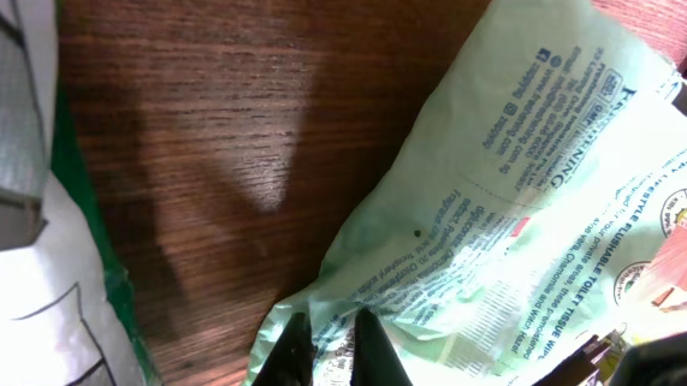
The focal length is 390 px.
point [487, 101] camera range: 0.07 meters.
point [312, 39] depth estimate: 0.06 meters.
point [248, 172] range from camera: 0.07 meters.
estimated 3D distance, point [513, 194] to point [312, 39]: 0.05 meters.
